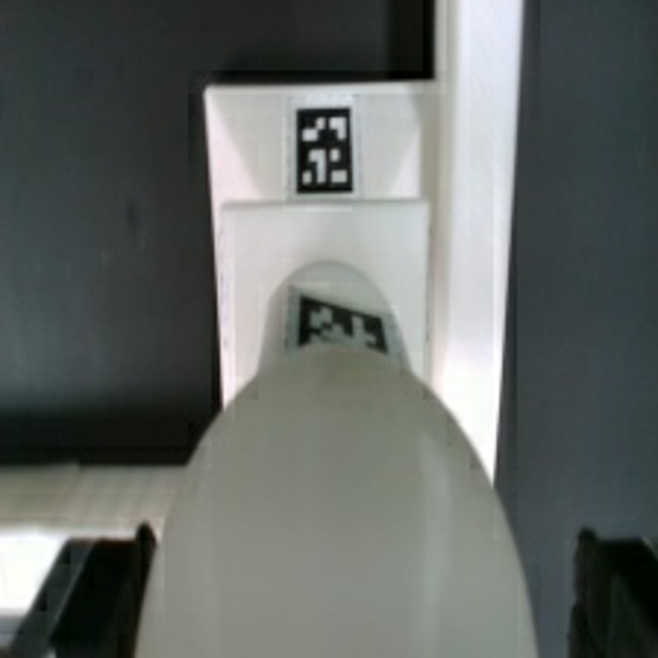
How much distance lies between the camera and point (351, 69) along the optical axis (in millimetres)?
178

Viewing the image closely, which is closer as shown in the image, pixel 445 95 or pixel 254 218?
pixel 254 218

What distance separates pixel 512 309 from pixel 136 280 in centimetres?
15.7

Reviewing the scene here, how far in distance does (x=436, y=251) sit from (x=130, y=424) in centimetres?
13.5

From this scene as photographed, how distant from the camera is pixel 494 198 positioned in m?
0.16

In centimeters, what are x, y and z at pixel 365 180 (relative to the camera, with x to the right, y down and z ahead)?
(1.1, -2.9, 16.4)

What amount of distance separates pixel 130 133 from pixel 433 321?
0.12m

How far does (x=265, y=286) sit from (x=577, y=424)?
0.503 feet

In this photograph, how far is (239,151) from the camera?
0.17 meters

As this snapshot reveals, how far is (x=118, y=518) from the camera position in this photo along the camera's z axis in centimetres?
17.4

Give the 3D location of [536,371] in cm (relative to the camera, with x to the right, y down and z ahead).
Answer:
(8.8, 1.2, 20.2)

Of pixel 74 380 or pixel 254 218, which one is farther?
pixel 74 380

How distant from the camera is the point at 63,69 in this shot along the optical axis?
17.5 cm

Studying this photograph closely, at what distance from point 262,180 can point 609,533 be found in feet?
0.60

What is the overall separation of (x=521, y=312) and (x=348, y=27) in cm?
9.8

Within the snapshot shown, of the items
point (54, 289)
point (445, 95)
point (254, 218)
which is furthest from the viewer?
point (54, 289)

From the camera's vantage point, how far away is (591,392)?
204 millimetres

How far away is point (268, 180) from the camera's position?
6.46 inches

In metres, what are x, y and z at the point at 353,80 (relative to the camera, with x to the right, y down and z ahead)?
(0.008, -0.053, 0.179)

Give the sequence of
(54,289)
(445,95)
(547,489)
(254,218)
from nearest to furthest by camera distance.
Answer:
(254,218) → (445,95) → (54,289) → (547,489)

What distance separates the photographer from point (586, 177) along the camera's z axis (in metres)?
0.19

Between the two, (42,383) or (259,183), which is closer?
(259,183)

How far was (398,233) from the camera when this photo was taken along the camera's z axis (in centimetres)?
12.5
